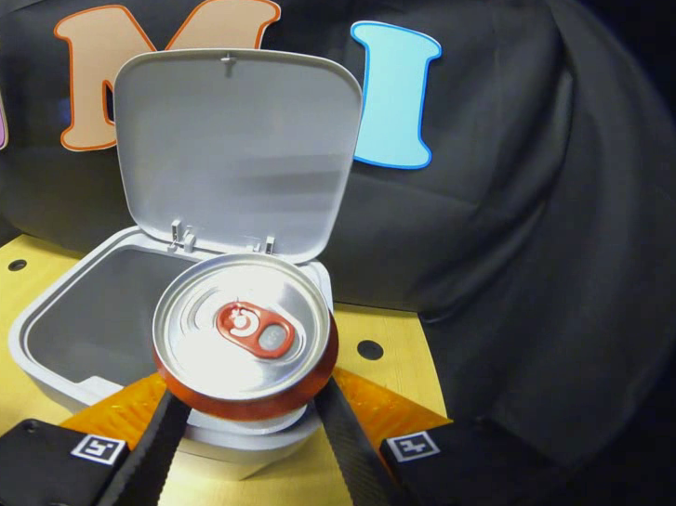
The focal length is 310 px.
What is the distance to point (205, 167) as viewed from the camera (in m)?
0.206

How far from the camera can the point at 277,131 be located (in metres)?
0.190

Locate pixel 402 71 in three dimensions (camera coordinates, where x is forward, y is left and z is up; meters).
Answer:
(0.387, -0.129, 0.321)

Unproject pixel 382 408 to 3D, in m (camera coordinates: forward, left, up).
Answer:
(0.105, -0.023, -0.070)

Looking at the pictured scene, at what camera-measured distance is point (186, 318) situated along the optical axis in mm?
90

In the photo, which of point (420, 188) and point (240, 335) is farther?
point (420, 188)

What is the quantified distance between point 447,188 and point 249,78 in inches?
16.15

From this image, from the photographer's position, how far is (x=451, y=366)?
0.738 m

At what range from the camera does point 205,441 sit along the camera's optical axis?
9.9cm

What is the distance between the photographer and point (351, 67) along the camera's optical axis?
37.7cm

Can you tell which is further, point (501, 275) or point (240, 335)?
point (501, 275)

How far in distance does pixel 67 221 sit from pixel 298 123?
56.4 cm

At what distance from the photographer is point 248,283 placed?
10.2cm

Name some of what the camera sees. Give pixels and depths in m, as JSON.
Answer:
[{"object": "pop can", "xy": [243, 341], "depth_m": 0.088}, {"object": "open bin", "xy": [77, 325], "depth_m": 0.156}]

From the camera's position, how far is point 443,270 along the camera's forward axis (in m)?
0.572

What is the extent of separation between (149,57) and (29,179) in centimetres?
50.0

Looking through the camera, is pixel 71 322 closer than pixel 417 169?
Yes

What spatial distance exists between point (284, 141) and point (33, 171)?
544 millimetres
